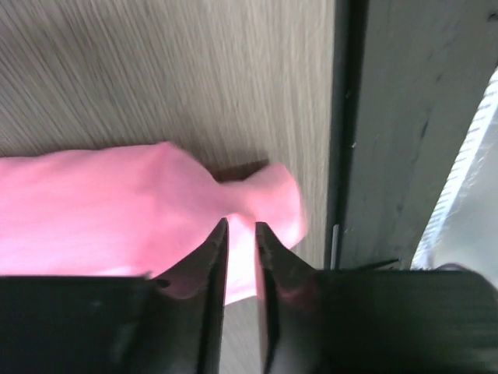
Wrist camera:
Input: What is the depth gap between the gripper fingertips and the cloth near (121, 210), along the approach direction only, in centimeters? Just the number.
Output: 2.7
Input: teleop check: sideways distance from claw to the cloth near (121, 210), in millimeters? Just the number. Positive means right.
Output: -74
